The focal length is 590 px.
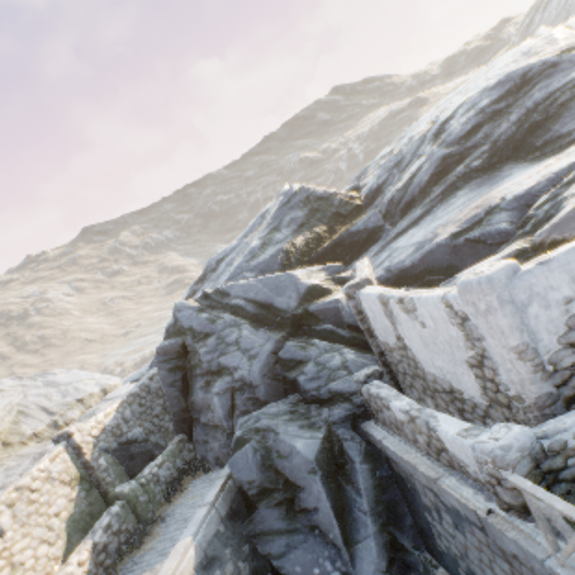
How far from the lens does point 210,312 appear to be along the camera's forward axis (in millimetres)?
18715

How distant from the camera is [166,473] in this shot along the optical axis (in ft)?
56.8

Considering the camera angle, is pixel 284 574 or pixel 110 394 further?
pixel 110 394

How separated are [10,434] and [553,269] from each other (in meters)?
20.1

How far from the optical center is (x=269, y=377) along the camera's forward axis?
1619cm

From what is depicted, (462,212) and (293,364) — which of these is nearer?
(293,364)

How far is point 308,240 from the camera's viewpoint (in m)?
23.7

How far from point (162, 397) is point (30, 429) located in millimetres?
5508

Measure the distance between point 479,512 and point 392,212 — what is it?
15971 millimetres

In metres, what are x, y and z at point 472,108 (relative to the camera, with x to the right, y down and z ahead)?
(7.05, -6.76, 23.77)

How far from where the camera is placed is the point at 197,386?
18.2 metres

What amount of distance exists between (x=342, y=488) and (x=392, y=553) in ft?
6.10

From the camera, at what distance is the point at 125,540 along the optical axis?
46.9 feet

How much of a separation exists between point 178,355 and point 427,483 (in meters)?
10.2

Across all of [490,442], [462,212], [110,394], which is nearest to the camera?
[490,442]

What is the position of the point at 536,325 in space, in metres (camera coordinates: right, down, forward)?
(3.47, 0.57, 8.40)

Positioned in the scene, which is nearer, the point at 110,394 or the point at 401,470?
the point at 401,470

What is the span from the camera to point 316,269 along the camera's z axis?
18.7 m

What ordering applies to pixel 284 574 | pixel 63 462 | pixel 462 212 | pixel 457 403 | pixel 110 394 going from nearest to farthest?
pixel 457 403
pixel 284 574
pixel 63 462
pixel 462 212
pixel 110 394

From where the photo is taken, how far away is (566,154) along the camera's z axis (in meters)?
17.8

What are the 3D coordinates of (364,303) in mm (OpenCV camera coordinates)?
(1753, 420, 13765)

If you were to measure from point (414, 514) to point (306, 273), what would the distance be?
7.93m

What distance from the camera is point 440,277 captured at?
58.4 ft
